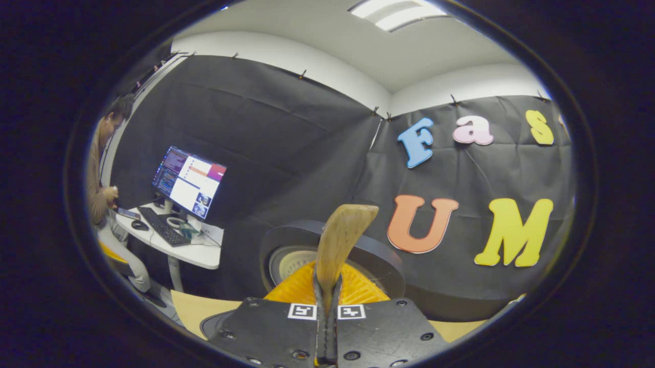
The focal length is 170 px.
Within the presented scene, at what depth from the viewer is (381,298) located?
8.0cm

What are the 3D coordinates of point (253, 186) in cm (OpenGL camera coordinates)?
(-48.9, 9.9, -106.4)

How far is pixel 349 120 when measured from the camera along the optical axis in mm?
1088

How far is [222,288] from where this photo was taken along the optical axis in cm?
90.7

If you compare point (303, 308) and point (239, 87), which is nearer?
point (303, 308)

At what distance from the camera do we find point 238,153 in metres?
1.07

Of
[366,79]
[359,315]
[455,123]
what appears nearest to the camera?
[359,315]

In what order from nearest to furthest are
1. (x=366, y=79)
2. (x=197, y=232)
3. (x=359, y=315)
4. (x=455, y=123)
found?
(x=359, y=315)
(x=455, y=123)
(x=197, y=232)
(x=366, y=79)

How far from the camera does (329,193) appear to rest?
3.167 feet

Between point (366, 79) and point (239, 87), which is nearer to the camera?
point (239, 87)

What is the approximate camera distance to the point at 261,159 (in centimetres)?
109.2

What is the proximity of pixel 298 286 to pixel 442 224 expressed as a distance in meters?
0.71

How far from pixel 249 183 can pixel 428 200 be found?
108.7 cm

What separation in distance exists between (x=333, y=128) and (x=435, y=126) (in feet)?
2.23

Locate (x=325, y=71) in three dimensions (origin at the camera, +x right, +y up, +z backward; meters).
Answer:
(-0.002, 1.615, -1.356)

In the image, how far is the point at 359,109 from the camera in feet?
3.70

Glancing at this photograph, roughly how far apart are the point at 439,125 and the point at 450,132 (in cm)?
10.9

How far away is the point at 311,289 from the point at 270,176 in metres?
1.05

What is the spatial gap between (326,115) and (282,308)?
126.5 centimetres

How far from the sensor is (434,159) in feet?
2.39

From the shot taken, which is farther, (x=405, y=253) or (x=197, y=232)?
(x=197, y=232)

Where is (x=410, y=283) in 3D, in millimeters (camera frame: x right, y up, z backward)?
(363, -408, -567)

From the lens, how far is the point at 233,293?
889 mm
